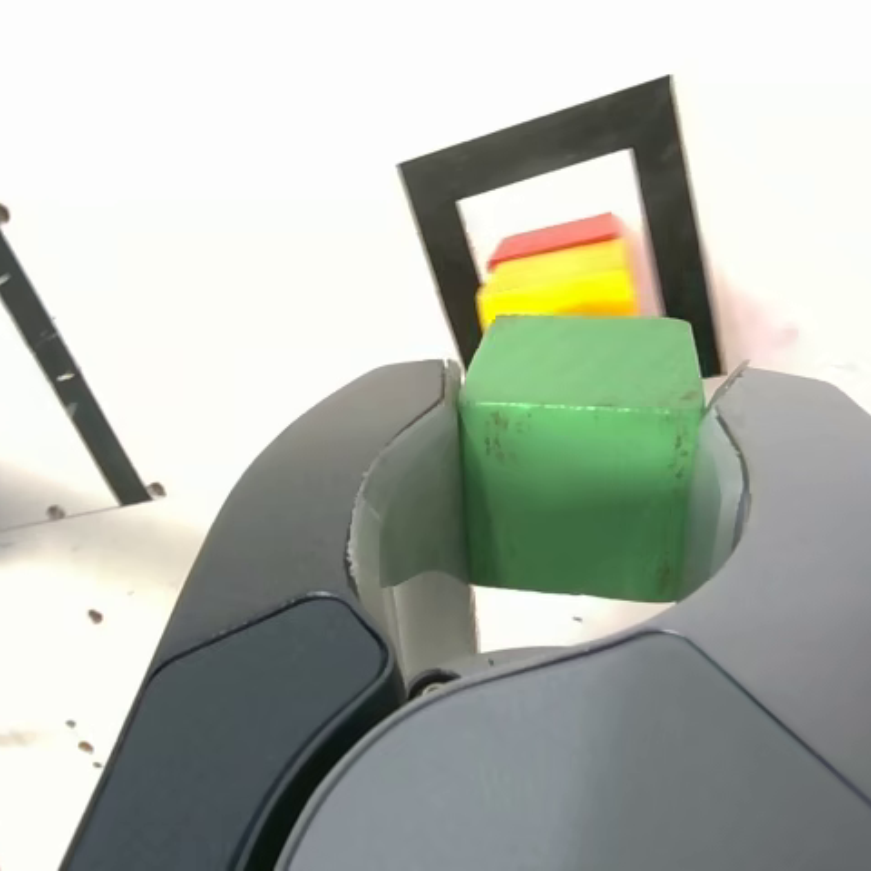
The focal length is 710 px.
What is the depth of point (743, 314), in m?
0.26
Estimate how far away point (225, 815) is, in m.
0.06
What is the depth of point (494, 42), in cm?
23.3
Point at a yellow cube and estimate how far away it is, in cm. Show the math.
Position in the image: (585, 280)
Edges: (478, 301), (630, 276)
Size in the image = sqrt((630 - 478)^2 + (301 - 276)^2) = 154 px
True size ≈ 4.0 cm
Distance from the camera = focal length * true size / size in the image = 710 * 4.0 / 154 = 18.4 cm
